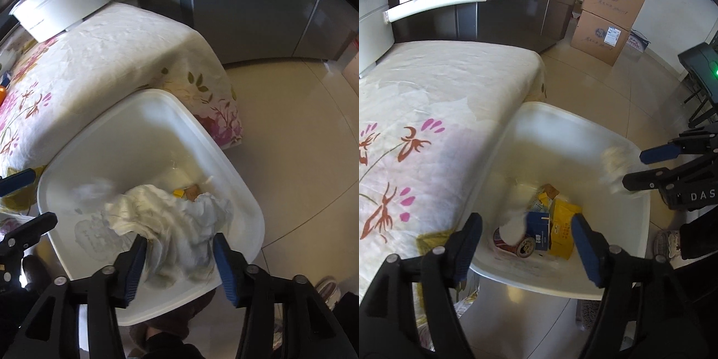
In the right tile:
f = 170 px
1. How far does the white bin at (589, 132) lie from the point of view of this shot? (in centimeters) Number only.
23.6
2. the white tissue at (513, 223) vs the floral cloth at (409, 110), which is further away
white tissue
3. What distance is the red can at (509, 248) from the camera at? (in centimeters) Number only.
32.1
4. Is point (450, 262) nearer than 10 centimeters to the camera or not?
yes
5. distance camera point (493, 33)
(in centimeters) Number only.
31.0
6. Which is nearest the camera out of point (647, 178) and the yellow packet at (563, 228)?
point (647, 178)
